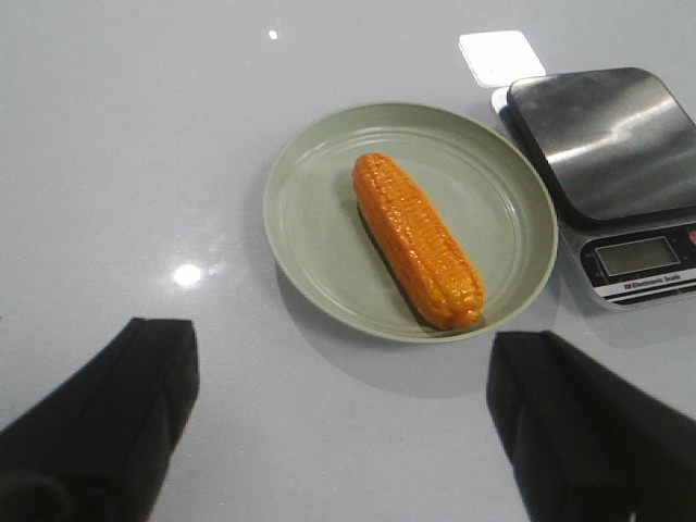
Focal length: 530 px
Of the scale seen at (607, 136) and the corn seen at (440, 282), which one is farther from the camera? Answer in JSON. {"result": "scale"}
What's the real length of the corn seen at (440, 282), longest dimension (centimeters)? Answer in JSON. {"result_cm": 13.4}
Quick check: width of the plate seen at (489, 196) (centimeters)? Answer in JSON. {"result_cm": 19.4}
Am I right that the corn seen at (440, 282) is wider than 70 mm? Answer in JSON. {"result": false}
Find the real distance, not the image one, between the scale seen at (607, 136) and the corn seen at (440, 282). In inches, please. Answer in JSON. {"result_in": 7.6}
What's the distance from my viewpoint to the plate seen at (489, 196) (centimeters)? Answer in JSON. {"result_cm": 39.5}
